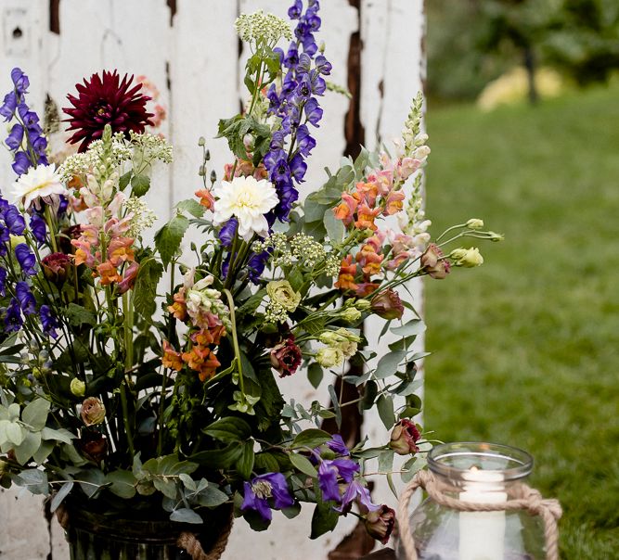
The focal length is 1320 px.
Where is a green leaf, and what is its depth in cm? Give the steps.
Location: (147, 288)
Opposite edges: (147, 321), (151, 259)
Size in the image = sqrt((151 - 147)**2 + (321 - 259)**2) = 62 px
Real size ~ 8.2 cm
Depth = focal length * real size / size in the image = 1320 * 8.2 / 62 = 174.6 cm
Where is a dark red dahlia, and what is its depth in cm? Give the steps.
Location: (106, 108)
Opposite edges: (66, 120), (147, 95)
Size in the image = sqrt((147 - 66)**2 + (120 - 95)**2) = 85 px
Real size ~ 10.8 cm
Depth = focal length * real size / size in the image = 1320 * 10.8 / 85 = 167.7 cm
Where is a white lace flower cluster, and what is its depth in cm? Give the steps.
Location: (298, 252)
Opposite edges: (255, 242), (339, 262)
Size in the image = sqrt((339 - 255)**2 + (262 - 242)**2) = 86 px
Real size ~ 11.1 cm
Depth = focal length * real size / size in the image = 1320 * 11.1 / 86 = 170.4 cm
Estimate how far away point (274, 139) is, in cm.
167.4
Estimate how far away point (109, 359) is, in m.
1.800
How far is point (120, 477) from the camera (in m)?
1.755
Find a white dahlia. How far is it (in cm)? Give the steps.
Location: (245, 204)
Opposite edges: (214, 194), (271, 210)
Size in the image = sqrt((271 - 214)**2 + (210 - 194)**2) = 59 px
Real size ~ 7.2 cm
Depth = focal length * real size / size in the image = 1320 * 7.2 / 59 = 161.1 cm
